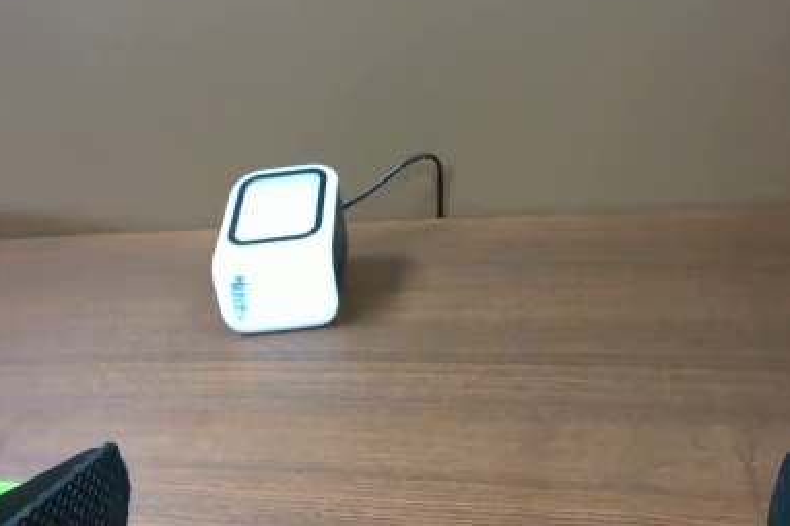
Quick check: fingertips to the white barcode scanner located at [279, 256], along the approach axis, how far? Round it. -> 36 cm
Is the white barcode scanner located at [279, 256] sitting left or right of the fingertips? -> Left
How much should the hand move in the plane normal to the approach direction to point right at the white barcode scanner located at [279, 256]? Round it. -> 12 cm to the left and 14 cm down
